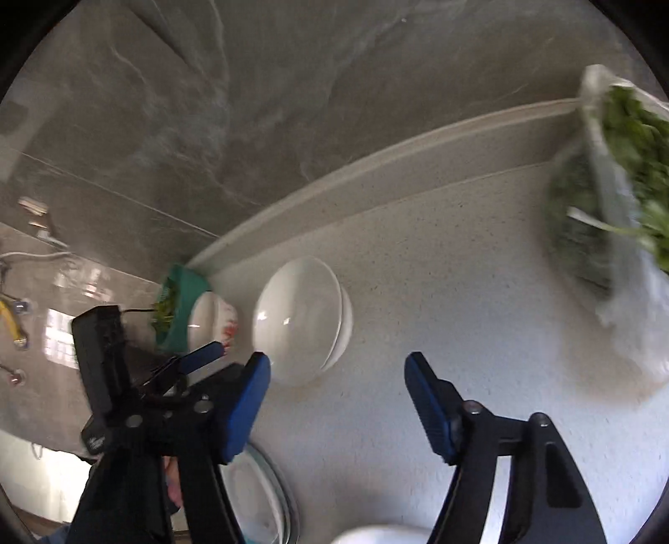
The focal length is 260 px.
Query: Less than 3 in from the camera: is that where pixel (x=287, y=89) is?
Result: No.
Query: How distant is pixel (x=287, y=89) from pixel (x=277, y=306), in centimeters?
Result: 22.2 cm.
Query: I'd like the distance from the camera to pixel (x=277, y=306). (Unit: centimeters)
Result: 28.9 cm.
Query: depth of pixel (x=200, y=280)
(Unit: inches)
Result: 18.8 in.
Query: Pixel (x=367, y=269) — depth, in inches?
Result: 11.1 in.
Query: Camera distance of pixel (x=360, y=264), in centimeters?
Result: 28.9 cm.
